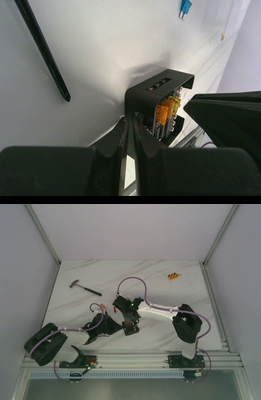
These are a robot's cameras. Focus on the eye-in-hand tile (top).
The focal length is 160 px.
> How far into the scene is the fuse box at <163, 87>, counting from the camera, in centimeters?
approximately 14.4 cm
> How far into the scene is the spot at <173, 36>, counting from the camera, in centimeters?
approximately 17.4 cm
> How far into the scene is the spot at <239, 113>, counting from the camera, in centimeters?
approximately 11.4 cm
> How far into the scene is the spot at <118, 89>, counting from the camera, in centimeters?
approximately 13.0 cm
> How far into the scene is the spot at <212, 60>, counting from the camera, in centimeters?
approximately 38.6 cm
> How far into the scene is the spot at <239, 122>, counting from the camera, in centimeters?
approximately 11.7 cm
